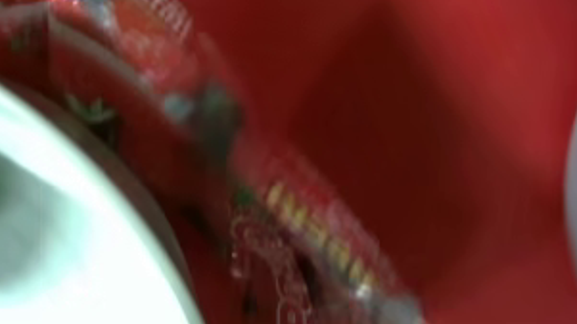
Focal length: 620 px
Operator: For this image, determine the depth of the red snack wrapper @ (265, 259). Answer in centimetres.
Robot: Roughly 10.8 cm
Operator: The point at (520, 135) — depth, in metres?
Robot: Roughly 0.119 m
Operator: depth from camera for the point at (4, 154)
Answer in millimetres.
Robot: Roughly 111 mm
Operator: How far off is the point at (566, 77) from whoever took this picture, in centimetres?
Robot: Roughly 11.7 cm
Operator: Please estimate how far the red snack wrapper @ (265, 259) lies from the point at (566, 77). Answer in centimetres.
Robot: Roughly 6.3 cm
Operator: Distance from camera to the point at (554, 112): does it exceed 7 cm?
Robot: Yes
